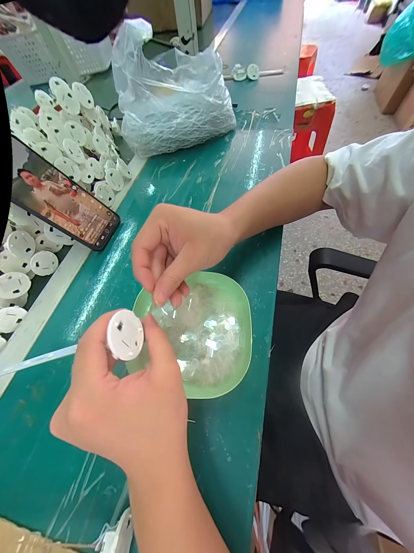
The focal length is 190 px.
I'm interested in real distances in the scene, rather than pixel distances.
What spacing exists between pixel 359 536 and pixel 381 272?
0.411 m

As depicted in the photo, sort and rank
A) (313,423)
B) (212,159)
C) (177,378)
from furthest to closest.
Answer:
1. (212,159)
2. (313,423)
3. (177,378)

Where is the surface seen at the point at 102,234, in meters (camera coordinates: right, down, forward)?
(-0.173, -0.070, 0.322)

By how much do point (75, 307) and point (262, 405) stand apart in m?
0.272

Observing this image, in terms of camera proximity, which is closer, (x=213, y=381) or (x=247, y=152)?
(x=213, y=381)

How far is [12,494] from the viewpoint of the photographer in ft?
0.626

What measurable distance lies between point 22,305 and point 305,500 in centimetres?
56.1

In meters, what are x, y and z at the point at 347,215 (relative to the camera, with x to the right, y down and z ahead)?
(0.208, -0.090, 0.290)

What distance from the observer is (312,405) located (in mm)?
351

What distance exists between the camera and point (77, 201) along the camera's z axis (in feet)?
0.985

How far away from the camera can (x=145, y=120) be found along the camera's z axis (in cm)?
39.0

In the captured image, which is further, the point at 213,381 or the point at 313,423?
the point at 313,423

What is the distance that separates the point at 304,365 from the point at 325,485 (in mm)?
180

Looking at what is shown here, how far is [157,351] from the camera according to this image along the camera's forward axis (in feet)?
0.532

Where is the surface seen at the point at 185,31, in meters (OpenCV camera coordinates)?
(-0.062, -0.714, 0.568)

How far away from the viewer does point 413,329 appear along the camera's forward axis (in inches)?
8.28

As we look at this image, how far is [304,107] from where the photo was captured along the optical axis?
982mm

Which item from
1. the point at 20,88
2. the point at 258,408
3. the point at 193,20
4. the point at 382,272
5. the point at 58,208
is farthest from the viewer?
the point at 20,88

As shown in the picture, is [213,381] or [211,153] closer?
[213,381]

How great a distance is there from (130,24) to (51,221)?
0.356 m

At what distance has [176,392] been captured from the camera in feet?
0.481

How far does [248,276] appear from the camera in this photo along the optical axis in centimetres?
28.4

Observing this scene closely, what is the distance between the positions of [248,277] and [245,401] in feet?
0.504
